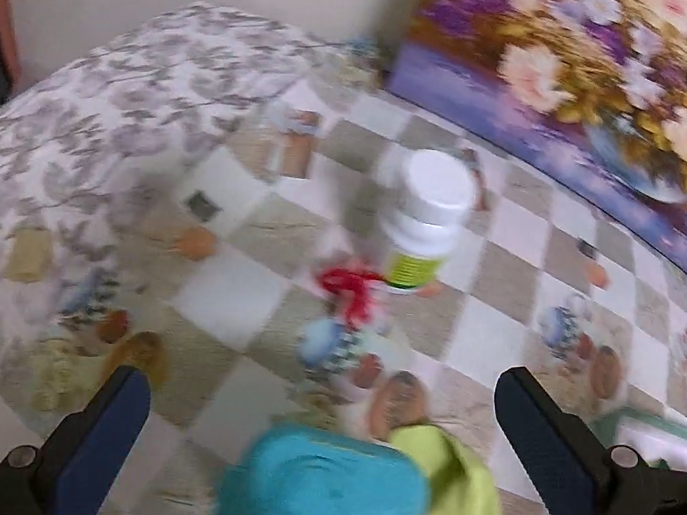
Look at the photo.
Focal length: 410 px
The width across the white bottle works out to 5.5 centimetres.
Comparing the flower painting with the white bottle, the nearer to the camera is the white bottle.
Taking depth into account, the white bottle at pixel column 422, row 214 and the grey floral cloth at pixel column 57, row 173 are 33.5 centimetres apart.
